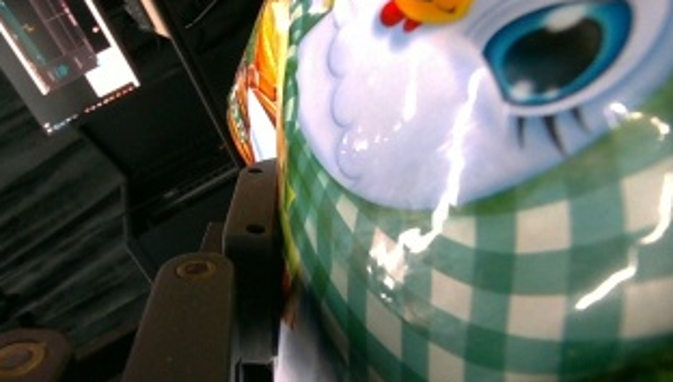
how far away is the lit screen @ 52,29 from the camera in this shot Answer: About 56.8 inches
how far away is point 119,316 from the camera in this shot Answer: About 92.0 inches
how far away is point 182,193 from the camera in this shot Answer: About 79.6 inches
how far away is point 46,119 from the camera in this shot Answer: About 59.7 inches
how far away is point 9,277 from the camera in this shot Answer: About 82.0 inches
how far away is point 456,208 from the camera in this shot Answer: About 2.6 inches
